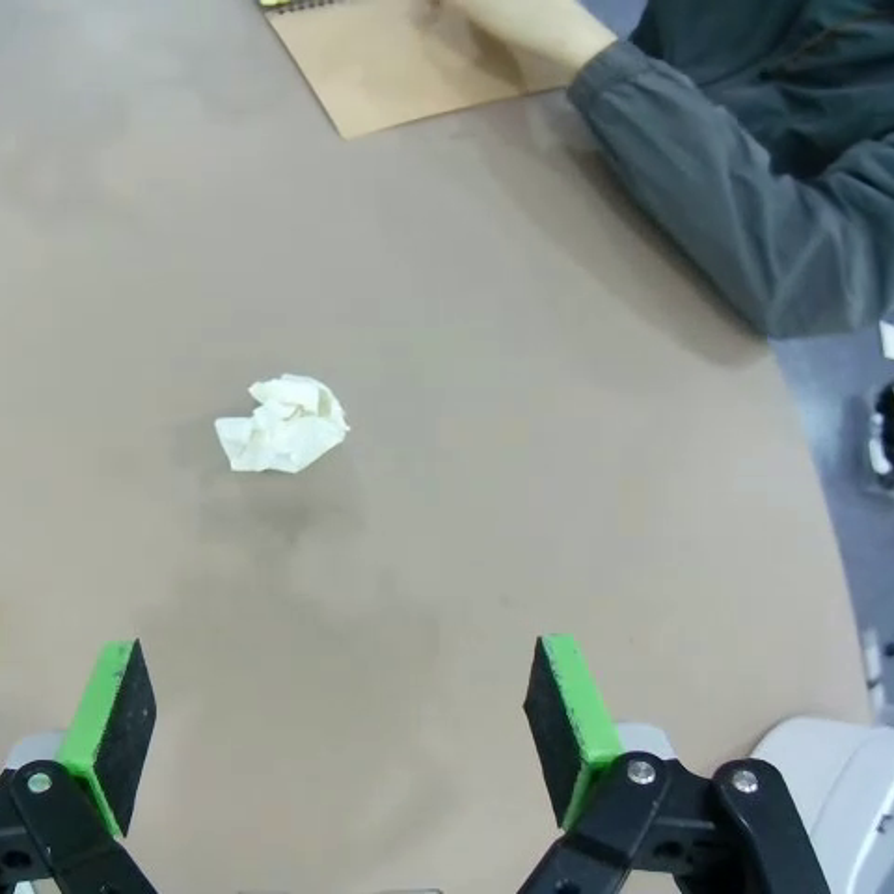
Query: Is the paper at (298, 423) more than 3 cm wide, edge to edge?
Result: yes
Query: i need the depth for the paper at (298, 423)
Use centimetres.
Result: 34.8
